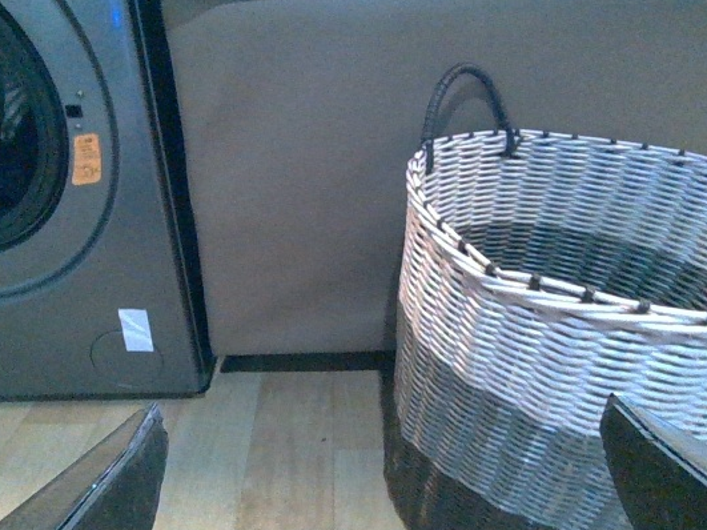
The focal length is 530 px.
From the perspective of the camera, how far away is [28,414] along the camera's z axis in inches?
31.49

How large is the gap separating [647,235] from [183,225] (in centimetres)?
61.2

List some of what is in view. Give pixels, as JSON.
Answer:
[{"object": "washing machine", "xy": [35, 328]}]

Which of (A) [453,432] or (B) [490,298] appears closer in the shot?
(B) [490,298]

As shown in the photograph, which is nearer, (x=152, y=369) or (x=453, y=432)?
(x=453, y=432)

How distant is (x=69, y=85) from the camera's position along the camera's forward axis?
0.62 m

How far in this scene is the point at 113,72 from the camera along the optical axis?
609mm

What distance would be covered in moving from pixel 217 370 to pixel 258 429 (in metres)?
0.16

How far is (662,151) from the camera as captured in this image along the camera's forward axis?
64.6 cm

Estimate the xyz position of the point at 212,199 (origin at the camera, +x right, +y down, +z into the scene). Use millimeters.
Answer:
(-188, -88, 702)

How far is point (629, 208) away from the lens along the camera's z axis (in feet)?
2.24

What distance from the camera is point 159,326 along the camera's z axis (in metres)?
0.78

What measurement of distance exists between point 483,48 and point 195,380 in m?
0.63

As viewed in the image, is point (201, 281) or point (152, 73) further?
point (201, 281)

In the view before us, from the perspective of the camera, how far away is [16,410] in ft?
2.65

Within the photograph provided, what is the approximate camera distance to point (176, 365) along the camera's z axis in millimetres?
820

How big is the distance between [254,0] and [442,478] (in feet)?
1.81

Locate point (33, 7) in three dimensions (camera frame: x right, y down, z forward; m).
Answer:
(-0.351, -0.283, 0.574)
